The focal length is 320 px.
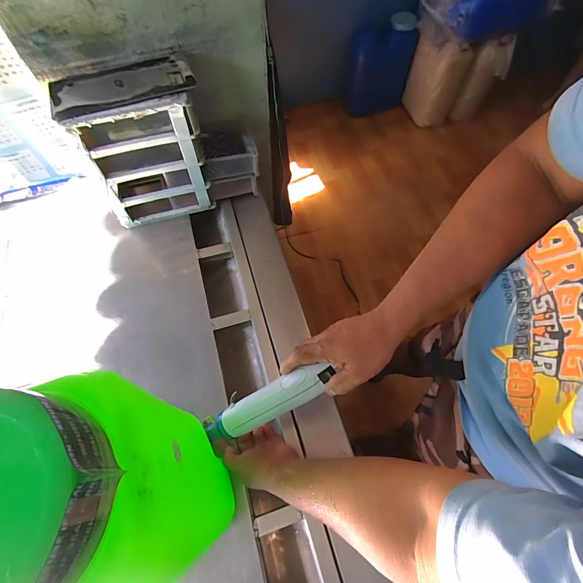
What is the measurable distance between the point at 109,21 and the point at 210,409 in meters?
0.700

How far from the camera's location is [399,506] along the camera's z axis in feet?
0.910

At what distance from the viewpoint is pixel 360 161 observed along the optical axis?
182.6 centimetres

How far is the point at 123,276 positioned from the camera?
0.708 meters

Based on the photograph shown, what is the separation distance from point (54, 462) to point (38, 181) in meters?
0.928

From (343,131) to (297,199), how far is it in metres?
0.578

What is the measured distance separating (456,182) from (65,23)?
1.749 meters

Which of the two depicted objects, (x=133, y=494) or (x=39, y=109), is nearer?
(x=133, y=494)

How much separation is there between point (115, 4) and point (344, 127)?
157.2cm

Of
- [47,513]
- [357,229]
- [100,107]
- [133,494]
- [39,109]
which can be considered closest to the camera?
[47,513]

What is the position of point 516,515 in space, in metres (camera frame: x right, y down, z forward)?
(0.138, 0.137, 0.195)

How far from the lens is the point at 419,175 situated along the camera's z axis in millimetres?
1787

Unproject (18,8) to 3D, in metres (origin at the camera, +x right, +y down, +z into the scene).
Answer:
(-0.438, -0.453, 0.527)

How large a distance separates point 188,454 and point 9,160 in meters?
0.852

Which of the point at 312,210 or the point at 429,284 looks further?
the point at 312,210

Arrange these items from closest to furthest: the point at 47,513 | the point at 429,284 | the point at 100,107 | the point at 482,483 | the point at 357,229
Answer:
the point at 47,513 < the point at 482,483 < the point at 429,284 < the point at 100,107 < the point at 357,229

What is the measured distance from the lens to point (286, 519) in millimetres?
500

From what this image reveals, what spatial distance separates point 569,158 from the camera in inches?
10.57

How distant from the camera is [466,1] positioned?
1498 mm

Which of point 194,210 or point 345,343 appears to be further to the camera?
point 194,210

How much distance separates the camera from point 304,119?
188.9 cm

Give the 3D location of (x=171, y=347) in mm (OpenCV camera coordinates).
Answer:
(-238, 112, 640)

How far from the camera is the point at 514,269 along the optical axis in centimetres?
32.3
